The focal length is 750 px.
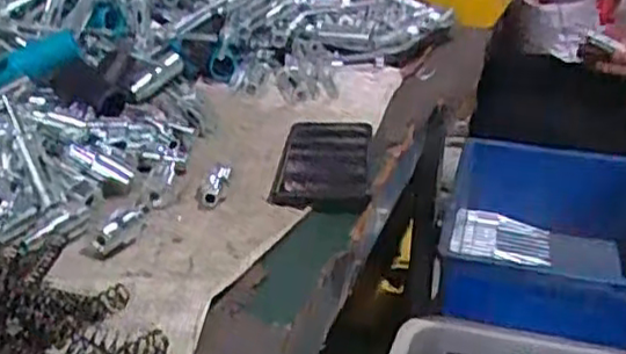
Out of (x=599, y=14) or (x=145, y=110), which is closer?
(x=145, y=110)

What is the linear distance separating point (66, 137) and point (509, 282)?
1.692 ft

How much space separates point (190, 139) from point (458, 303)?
42.3cm

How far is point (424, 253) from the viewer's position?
1.197m

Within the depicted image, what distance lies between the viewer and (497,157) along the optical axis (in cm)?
122.0

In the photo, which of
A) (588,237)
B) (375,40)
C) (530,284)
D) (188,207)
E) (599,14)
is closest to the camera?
(188,207)

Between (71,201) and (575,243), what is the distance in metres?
0.919

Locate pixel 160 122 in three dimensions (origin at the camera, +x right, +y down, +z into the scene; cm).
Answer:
(-14.1, -5.0, 69.5)

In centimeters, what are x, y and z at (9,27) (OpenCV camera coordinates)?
(-32.9, -16.2, 81.8)

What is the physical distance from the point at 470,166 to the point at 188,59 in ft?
1.778

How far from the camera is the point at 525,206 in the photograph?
3.998 feet

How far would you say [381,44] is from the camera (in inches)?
36.93

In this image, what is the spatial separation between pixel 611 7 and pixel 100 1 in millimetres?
1494

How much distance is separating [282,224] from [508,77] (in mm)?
711

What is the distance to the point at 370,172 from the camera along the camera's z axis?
650mm

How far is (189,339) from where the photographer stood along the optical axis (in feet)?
1.346

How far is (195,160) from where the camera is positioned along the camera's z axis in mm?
642

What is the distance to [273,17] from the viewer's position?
3.113 ft

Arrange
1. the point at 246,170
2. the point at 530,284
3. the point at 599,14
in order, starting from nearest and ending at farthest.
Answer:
1. the point at 246,170
2. the point at 530,284
3. the point at 599,14

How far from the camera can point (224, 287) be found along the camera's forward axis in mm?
441

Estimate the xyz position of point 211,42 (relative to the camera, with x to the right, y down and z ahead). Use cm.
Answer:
(-11.4, -15.1, 84.1)

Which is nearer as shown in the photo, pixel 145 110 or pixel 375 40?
pixel 145 110
